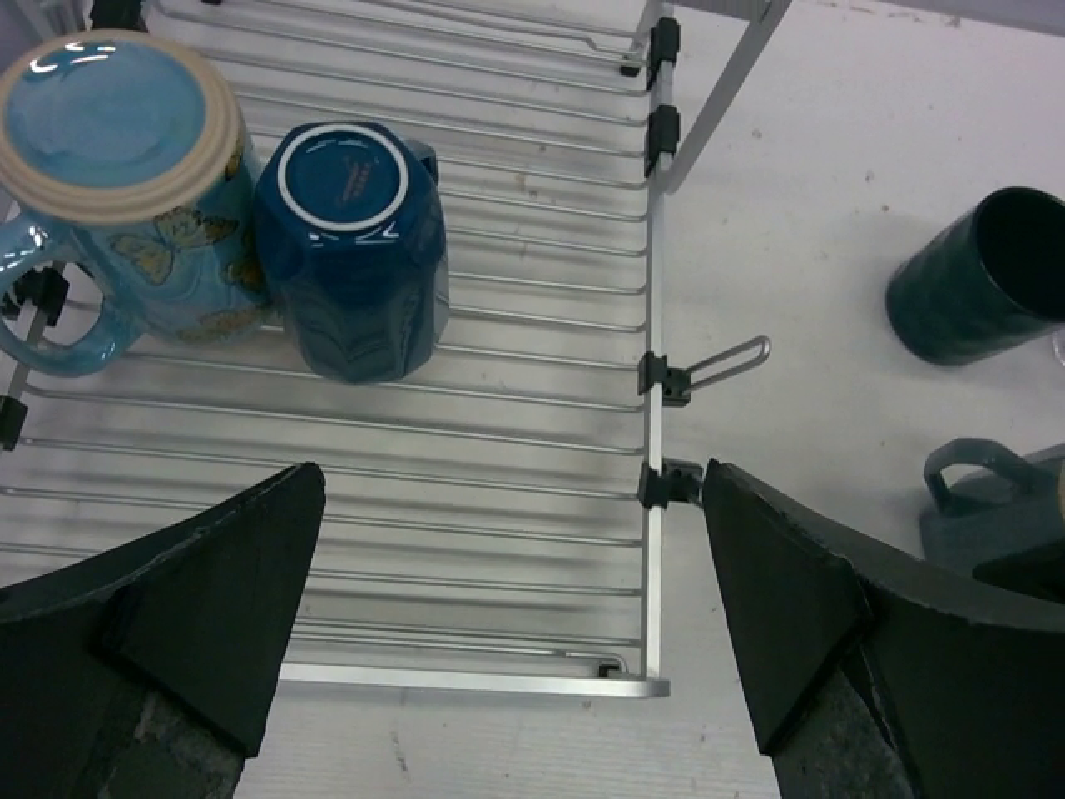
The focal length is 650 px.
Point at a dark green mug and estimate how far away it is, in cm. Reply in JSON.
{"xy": [982, 292], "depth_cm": 36.5}
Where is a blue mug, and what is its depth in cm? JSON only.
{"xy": [350, 217], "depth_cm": 23.0}
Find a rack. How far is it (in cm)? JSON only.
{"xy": [490, 556], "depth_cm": 35.5}
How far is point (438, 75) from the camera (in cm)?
44.5
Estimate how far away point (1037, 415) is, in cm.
43.7
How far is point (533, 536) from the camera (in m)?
0.36
